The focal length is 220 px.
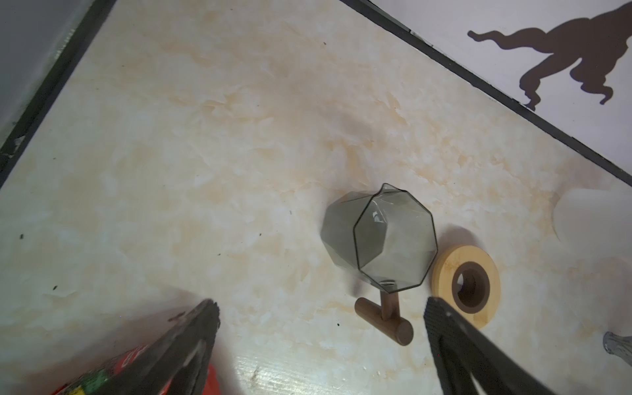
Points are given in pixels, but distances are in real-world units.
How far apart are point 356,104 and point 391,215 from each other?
6.69 inches

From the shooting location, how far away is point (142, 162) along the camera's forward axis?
237 millimetres

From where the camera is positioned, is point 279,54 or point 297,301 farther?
point 279,54

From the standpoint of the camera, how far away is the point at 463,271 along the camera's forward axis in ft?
0.94

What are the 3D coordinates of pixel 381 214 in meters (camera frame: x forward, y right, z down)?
(0.191, 0.054, 0.022)

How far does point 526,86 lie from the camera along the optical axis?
37.2 cm

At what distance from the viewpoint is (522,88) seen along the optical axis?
14.75 inches

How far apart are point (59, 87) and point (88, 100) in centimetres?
3.0

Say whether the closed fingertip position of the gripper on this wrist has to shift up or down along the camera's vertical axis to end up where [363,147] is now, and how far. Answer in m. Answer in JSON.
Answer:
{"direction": "up", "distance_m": 0.101}

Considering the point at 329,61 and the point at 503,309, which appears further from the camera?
the point at 503,309

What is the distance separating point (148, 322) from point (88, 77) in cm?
24.8

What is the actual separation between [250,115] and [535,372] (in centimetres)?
53.7

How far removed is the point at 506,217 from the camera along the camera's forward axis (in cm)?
34.4

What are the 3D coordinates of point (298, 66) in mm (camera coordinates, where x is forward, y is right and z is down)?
(288, -29, -147)

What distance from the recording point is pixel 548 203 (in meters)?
0.37

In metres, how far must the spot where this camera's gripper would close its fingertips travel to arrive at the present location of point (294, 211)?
0.18

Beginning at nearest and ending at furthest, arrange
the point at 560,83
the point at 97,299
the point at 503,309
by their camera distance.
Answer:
the point at 97,299 → the point at 503,309 → the point at 560,83

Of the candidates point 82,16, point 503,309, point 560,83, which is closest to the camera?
point 82,16

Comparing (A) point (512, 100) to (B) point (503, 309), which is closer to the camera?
(B) point (503, 309)

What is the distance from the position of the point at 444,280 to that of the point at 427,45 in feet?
1.10

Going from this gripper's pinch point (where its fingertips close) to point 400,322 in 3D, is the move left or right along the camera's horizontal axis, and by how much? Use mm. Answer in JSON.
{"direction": "right", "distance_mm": 72}

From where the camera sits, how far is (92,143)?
229 mm

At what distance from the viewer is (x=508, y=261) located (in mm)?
338

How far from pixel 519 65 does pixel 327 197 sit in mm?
368

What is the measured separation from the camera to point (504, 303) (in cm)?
32.9

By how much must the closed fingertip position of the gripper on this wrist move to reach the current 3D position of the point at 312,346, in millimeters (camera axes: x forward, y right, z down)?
(166, -8, 125)

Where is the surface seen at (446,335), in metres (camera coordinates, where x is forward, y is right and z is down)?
(0.080, 0.046, 0.050)
